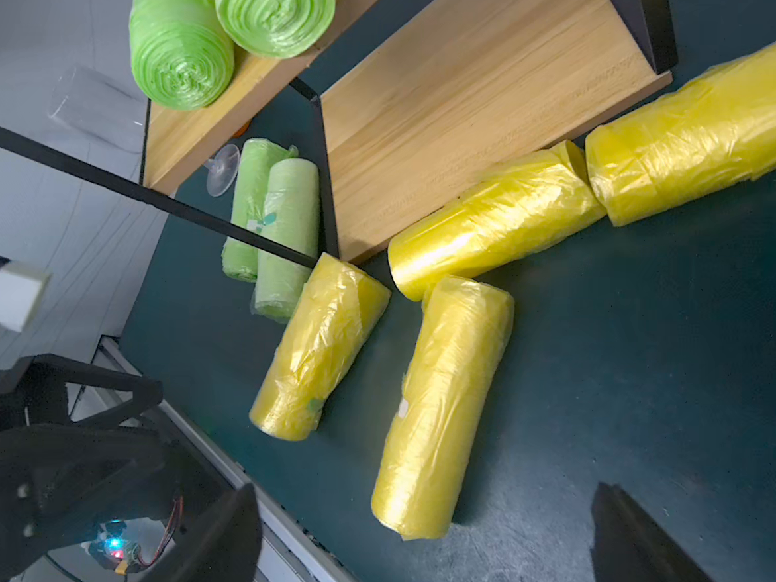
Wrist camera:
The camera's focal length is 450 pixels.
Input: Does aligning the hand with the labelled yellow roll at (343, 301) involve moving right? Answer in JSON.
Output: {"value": false}
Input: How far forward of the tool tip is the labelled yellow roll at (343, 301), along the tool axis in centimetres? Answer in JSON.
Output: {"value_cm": 22.2}
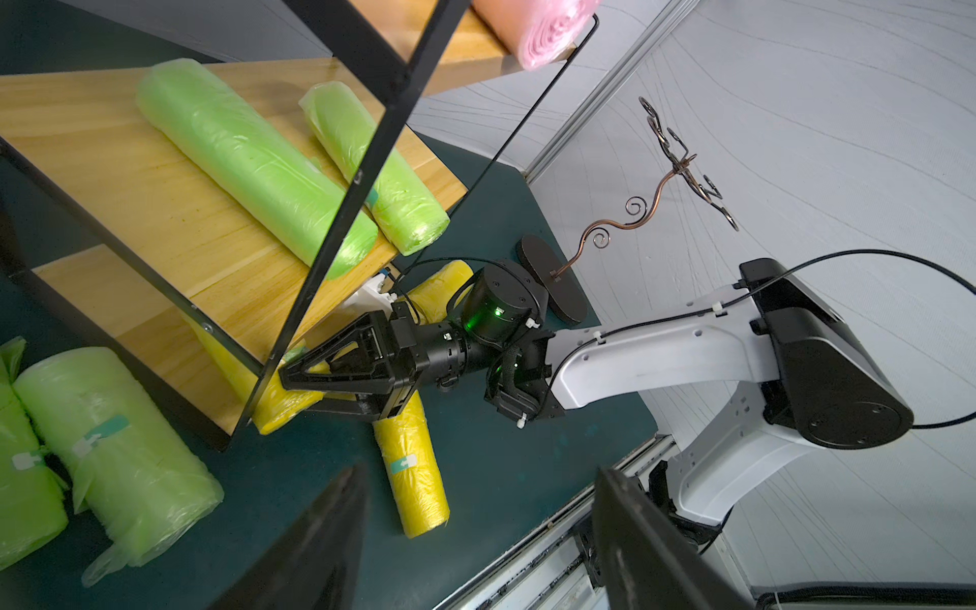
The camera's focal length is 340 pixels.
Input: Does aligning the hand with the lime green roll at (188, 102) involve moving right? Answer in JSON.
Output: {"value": false}
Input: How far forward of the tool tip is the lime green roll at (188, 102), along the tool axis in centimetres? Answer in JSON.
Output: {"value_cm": 15.8}
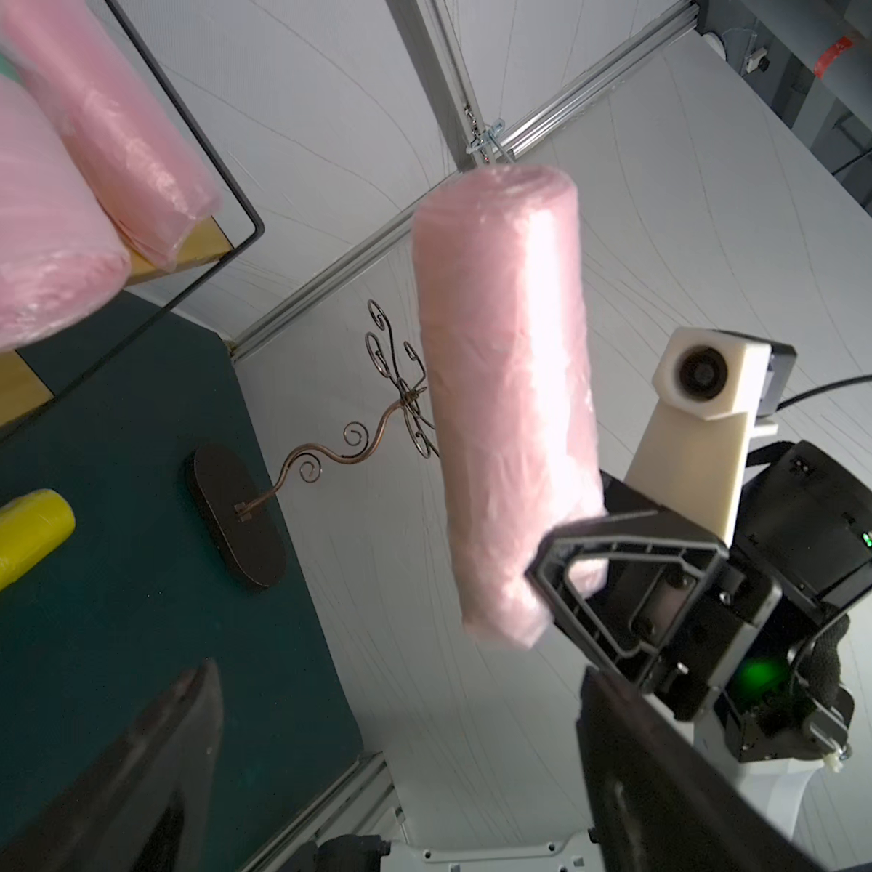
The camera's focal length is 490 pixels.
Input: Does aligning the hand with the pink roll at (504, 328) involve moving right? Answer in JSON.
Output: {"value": true}
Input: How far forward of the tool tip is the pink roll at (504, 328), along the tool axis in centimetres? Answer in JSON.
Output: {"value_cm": 6.0}
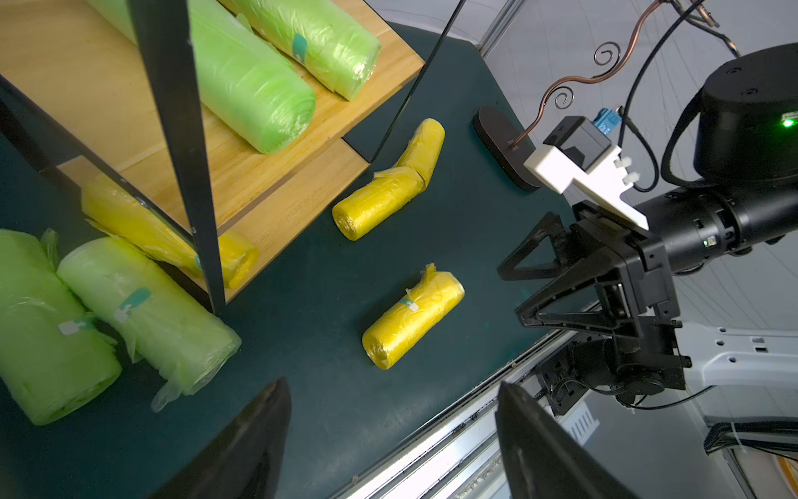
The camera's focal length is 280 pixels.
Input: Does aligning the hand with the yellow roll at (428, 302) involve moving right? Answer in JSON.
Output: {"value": true}
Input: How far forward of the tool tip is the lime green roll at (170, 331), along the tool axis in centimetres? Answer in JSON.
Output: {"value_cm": 10.6}
